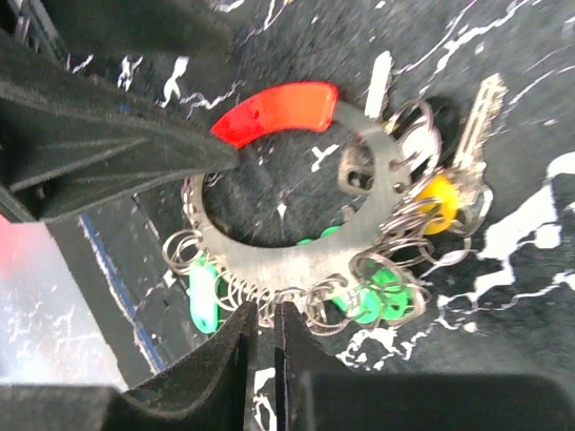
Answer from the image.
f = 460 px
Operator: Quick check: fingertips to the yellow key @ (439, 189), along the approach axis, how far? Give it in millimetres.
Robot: 37
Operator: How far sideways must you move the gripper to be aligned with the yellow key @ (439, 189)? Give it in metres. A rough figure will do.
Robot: right: 0.06
